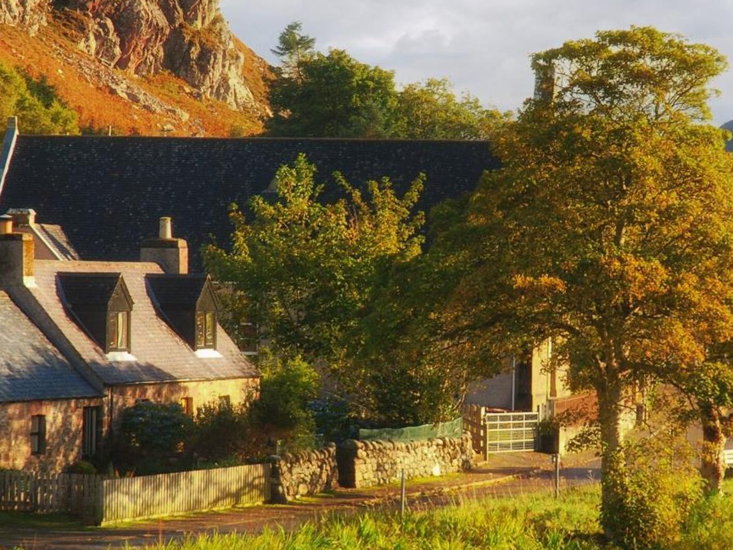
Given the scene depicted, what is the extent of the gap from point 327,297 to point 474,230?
1269 cm

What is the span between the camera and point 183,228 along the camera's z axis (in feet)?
194

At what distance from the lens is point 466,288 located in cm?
3143

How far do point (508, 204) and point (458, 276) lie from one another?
87.1 inches

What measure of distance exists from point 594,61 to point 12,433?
16.6 meters

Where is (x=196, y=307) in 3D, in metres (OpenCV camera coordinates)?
(-5.09, 0.97, 40.72)

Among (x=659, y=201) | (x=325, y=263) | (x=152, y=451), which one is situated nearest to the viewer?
(x=659, y=201)

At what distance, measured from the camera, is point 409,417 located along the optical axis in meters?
41.5

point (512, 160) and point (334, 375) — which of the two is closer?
point (512, 160)

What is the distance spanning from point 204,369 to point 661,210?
1572 centimetres

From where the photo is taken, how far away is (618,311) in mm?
31378

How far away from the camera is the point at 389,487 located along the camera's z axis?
39.0 m

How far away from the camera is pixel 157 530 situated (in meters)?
30.3

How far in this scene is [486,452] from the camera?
145 ft

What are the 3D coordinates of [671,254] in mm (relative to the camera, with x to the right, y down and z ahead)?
(7076, -478, 30848)

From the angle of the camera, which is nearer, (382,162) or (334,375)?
(334,375)

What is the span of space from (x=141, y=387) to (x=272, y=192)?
23.1 m

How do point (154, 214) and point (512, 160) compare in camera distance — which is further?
point (154, 214)

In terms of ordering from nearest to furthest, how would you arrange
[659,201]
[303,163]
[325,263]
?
[659,201]
[325,263]
[303,163]

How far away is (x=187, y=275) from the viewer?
41.9m

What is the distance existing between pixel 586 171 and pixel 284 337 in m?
16.8

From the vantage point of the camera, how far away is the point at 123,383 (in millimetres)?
36665

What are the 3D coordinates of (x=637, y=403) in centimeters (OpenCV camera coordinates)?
(702, 334, 3451)
